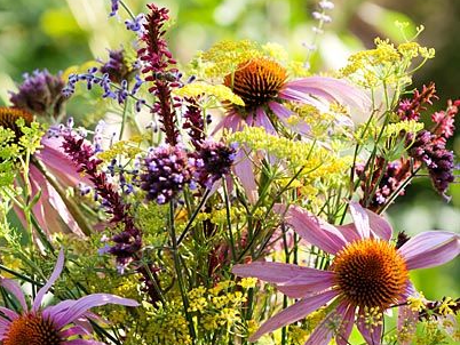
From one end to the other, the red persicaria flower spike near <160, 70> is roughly 0.1 m.
